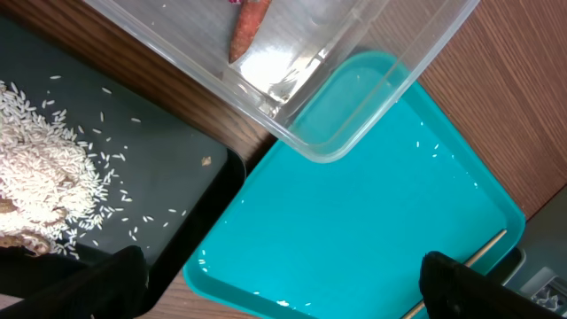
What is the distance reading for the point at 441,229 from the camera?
15.29 inches

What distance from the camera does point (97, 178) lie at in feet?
0.769

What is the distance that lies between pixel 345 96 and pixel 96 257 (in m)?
0.275

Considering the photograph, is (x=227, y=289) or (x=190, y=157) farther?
(x=227, y=289)

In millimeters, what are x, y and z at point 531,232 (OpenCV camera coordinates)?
(373, 109, 430)

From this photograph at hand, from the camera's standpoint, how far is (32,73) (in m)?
0.197

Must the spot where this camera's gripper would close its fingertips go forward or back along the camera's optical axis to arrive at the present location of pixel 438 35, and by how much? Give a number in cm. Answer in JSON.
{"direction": "forward", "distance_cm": 6.1}

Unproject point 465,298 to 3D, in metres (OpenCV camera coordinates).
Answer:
(0.046, 0.035, 0.073)

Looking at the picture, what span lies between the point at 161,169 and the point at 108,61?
0.304 ft

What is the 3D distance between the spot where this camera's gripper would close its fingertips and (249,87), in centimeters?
17.7

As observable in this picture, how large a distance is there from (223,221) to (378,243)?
0.200m

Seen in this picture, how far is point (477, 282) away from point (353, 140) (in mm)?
108

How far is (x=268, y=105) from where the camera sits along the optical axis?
0.825ft

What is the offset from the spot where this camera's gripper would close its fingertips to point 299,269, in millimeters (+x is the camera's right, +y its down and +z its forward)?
(19, 96, 247)

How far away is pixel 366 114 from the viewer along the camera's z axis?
0.555ft

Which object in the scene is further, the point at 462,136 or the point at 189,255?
the point at 462,136

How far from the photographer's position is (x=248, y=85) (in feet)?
0.790

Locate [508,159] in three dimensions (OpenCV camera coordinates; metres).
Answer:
(0.295, -0.001, 0.376)

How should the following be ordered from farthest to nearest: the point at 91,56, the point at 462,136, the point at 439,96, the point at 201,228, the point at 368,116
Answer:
the point at 462,136
the point at 439,96
the point at 201,228
the point at 91,56
the point at 368,116

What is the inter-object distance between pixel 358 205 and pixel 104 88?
0.269 m

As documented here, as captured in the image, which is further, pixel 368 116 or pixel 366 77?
pixel 366 77

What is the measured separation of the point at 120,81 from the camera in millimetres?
217

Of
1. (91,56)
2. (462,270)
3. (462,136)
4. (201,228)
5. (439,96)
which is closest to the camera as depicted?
(462,270)

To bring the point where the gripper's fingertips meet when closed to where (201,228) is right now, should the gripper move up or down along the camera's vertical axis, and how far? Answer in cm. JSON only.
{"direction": "down", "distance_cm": 2.9}

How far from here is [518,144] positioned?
14.58 inches

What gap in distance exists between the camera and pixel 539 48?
0.319m
